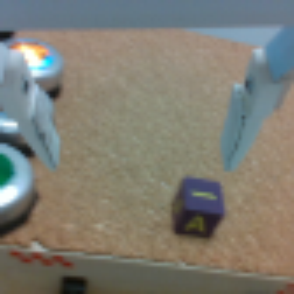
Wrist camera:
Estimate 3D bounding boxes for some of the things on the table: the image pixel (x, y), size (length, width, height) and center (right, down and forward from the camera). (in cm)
1. purple letter cube: [197, 208], [3.7, 3.6, 3.5], [4.2, 5.3, 31.8] cm

